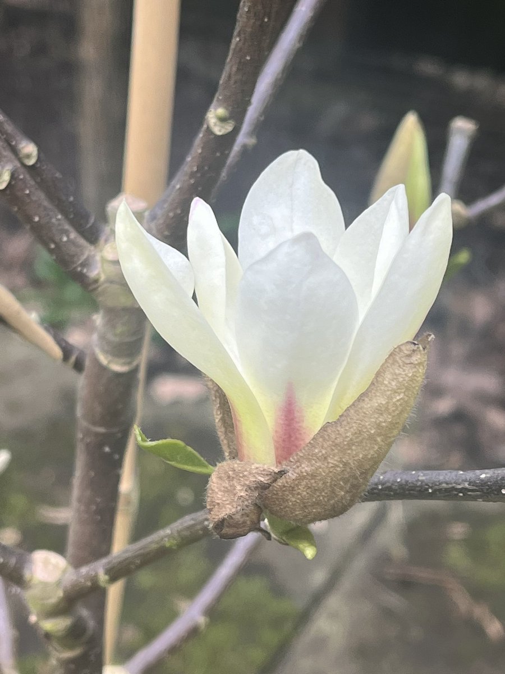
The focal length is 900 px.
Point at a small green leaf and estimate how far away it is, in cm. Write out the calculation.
Position in the image: (174, 454)
Endpoints: (135, 435), (212, 471)
Span in pixels = √((212 − 135)² + (471 − 435)²) = 85 px
True span ≈ 1.8 cm
Distance = focal length × true span ÷ span in pixels = 900 × 1.8 ÷ 85 = 19.1 cm
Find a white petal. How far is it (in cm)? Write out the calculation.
Position in the image: (186, 328)
Endpoints: (118, 213), (273, 461)
Span in pixels = √((273 − 118)² + (461 − 213)²) = 292 px
True span ≈ 6.2 cm
Distance = focal length × true span ÷ span in pixels = 900 × 6.2 ÷ 292 = 19.1 cm
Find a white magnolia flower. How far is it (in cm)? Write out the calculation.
Position in the image: (289, 299)
Endpoints: (162, 333), (448, 255)
Span in pixels = √((448 − 162)² + (333 − 255)²) = 296 px
True span ≈ 6.4 cm
Distance = focal length × true span ÷ span in pixels = 900 × 6.4 ÷ 296 = 19.5 cm
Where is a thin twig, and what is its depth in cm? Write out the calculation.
Position in the image: (135, 556)
Endpoints: (64, 591), (206, 521)
Span in pixels = √((206 − 64)² + (591 − 521)²) = 158 px
True span ≈ 3.8 cm
Distance = focal length × true span ÷ span in pixels = 900 × 3.8 ÷ 158 = 21.6 cm
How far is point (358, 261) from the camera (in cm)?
20.7
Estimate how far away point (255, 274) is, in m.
0.180
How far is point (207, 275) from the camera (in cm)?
19.8
